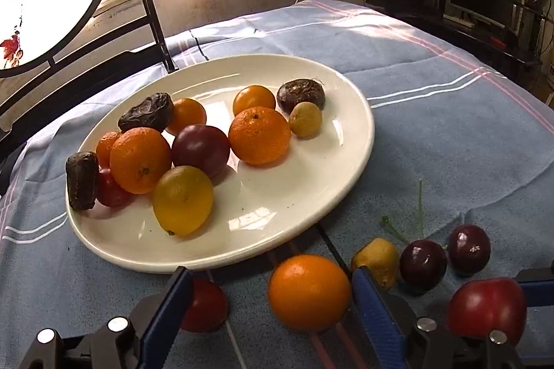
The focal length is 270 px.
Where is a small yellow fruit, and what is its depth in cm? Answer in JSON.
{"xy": [306, 117], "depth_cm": 19.6}
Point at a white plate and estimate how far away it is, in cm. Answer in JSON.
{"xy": [262, 208], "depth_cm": 17.1}
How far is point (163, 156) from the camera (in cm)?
16.6
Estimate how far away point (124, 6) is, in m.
0.692
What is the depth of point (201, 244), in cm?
15.6
